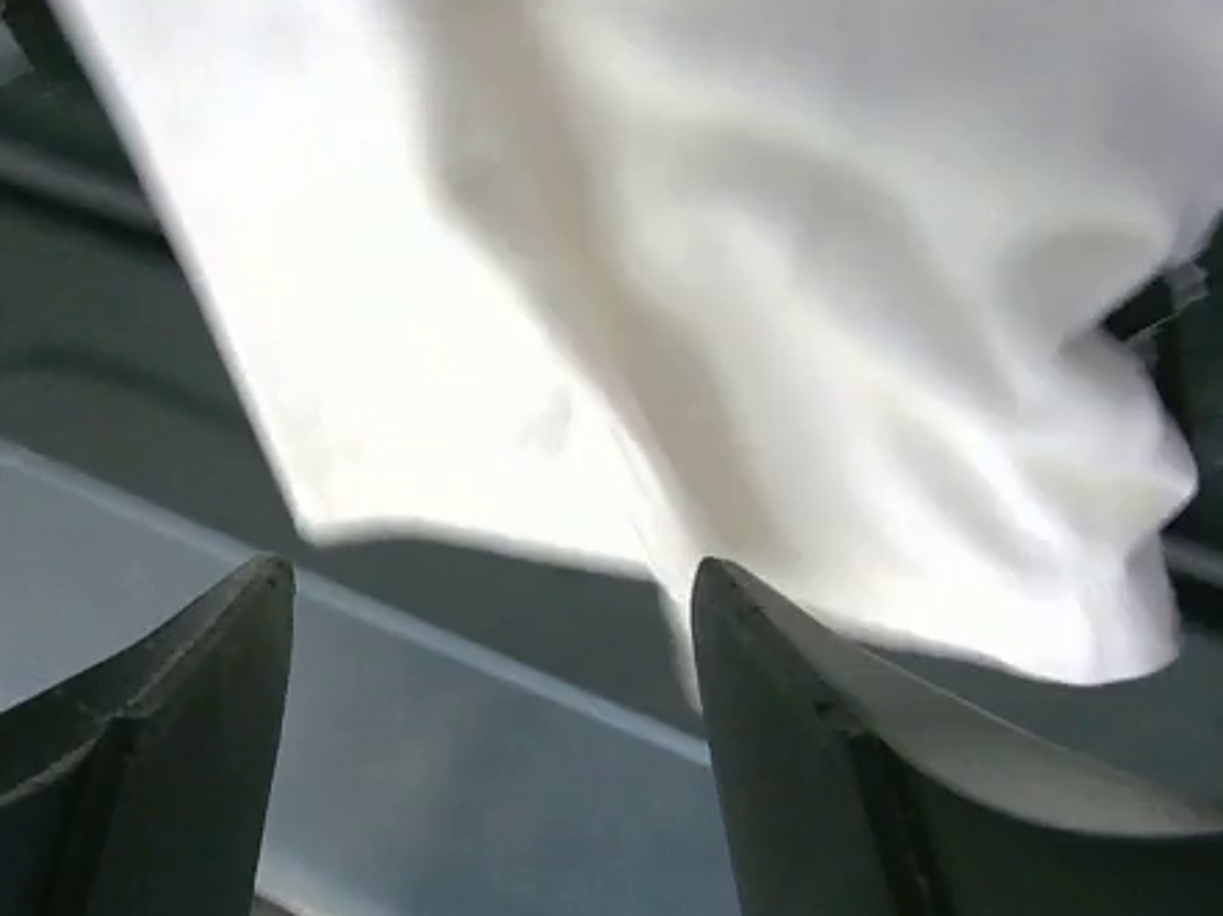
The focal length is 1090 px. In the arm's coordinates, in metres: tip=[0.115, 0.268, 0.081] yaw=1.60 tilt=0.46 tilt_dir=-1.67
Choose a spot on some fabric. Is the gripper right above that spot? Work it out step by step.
Fabric: at (662, 159)
Spot straight below the gripper: (684, 265)
Error right in the image ≈ -0.006 m
Error up in the image ≈ 0.021 m
Image right, in the arm's axes = (cos(yaw), sin(yaw)) = (cos(1.60), sin(1.60)) = (-0.029, 1.000)
Image up, in the arm's axes = (-sin(yaw), cos(yaw)) = (-1.000, -0.029)
Move = error right · image right + error up · image up = -0.006 · (-0.029, 1.000) + 0.021 · (-1.000, -0.029) = (-0.021, -0.007) m
New position = tip + move = (0.115, 0.268) + (-0.021, -0.007) = (0.094, 0.261) m
Length of the move = √((-0.021)² + (-0.007)²) = 0.022 m
Lined up (within 0.02 m)? 0.022 ≥ 0.02, so no
